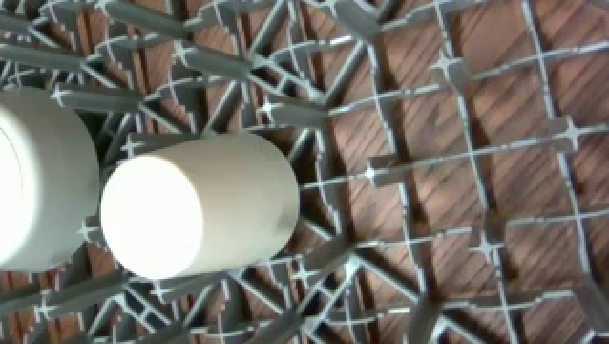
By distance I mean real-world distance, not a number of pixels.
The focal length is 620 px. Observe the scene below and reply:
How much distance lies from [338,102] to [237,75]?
0.058 m

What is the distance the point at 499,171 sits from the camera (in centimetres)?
33.3

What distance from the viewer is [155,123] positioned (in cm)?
38.3

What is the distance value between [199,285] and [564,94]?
8.47 inches

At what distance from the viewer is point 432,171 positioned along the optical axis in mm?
341

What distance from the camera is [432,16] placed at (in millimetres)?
335

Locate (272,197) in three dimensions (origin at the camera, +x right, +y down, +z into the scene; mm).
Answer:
(-17, 13, 313)

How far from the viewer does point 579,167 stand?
1.060 ft

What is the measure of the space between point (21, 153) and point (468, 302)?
0.247 meters

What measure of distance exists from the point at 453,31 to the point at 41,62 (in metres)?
0.241

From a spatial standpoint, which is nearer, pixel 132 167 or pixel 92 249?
pixel 132 167

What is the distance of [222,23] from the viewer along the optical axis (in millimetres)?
362

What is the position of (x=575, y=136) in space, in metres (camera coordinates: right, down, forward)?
(0.123, -0.016, 0.319)

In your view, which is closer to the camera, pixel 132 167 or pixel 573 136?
pixel 132 167

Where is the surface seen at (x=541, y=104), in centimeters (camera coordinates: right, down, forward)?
(11.1, -3.2, 32.6)

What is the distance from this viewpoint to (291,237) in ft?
1.163

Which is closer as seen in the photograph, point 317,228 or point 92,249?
point 317,228

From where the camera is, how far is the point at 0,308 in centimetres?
39.9

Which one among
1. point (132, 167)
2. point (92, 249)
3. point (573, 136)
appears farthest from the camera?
point (92, 249)

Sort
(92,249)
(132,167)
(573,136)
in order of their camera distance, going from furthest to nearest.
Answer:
(92,249)
(573,136)
(132,167)

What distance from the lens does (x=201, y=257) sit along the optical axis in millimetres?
271

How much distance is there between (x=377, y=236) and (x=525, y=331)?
0.276ft

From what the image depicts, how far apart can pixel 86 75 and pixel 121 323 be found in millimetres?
165
